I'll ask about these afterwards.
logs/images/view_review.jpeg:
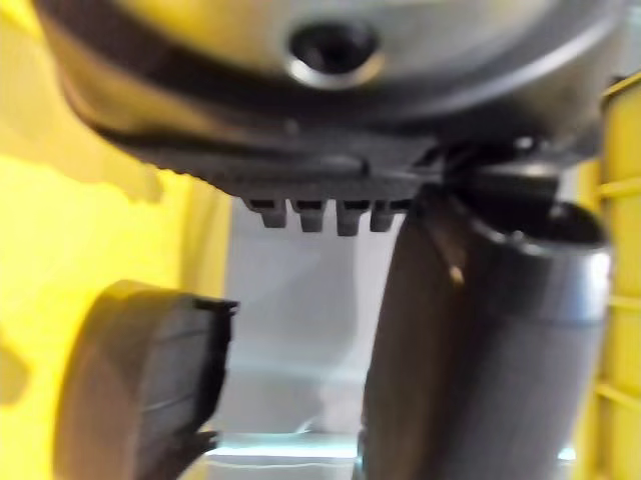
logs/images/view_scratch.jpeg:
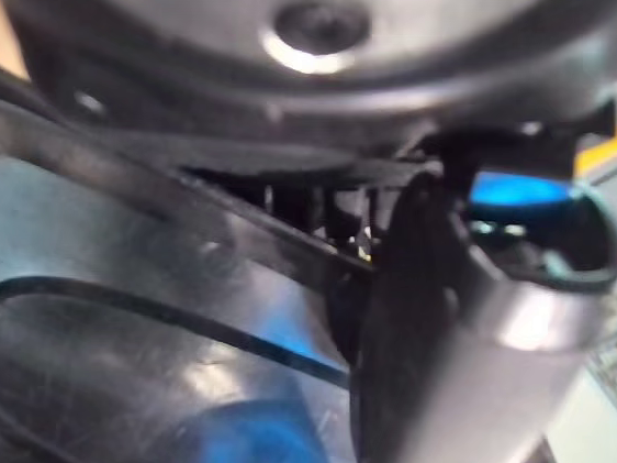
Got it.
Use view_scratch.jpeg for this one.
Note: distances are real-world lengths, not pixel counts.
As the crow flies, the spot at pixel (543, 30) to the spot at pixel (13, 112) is 141 mm.
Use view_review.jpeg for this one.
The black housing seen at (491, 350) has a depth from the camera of 43 mm.
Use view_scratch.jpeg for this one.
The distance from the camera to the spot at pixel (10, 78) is 100 mm.
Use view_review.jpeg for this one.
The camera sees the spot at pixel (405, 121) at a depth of 46 mm.
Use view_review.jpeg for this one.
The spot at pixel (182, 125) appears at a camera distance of 48 mm.
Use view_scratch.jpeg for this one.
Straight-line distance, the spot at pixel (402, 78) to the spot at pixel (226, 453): 127 mm.
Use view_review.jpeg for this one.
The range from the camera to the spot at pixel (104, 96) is 45 mm.
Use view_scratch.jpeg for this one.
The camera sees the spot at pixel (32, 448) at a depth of 115 mm.
